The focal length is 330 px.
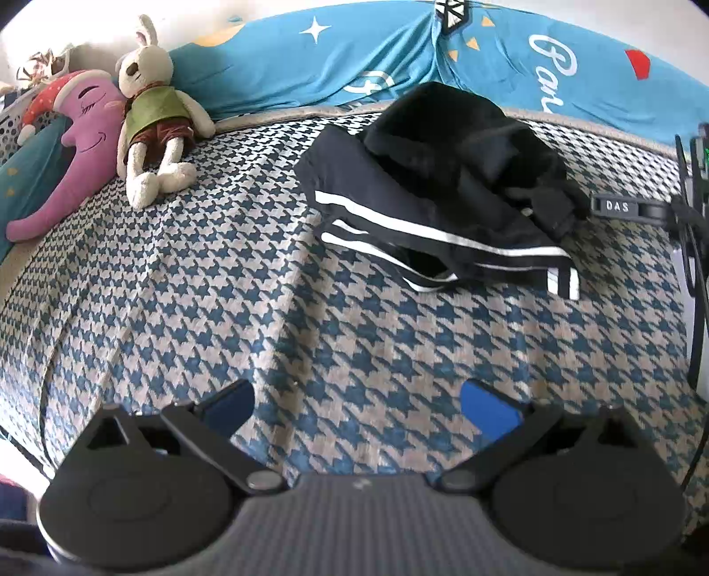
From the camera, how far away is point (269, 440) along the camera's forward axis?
0.169 m

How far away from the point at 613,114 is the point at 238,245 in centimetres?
57.3

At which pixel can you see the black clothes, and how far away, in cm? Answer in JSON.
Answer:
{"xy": [439, 186], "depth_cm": 21.5}

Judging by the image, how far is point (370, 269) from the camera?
244mm

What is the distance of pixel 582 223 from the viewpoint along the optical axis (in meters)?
0.255

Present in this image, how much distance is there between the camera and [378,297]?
0.228m

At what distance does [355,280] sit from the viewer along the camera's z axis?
0.783ft

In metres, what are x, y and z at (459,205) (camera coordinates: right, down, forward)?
(0.067, -0.068, 0.212)

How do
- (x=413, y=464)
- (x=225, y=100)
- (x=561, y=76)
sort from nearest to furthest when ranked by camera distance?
1. (x=413, y=464)
2. (x=561, y=76)
3. (x=225, y=100)

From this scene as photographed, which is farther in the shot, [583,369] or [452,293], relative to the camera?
[452,293]

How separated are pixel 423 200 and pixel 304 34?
0.406m

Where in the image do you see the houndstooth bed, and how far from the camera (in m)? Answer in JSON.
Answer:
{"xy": [222, 288], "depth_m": 0.251}

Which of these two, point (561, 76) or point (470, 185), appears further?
point (561, 76)

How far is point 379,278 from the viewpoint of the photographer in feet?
0.783

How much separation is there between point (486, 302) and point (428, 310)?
42 millimetres

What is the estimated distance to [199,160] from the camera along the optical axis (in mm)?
395

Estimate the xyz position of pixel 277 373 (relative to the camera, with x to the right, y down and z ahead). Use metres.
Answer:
(-0.050, 0.041, 0.191)

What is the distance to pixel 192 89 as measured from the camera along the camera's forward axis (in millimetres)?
428

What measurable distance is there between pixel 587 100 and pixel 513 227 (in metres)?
0.387
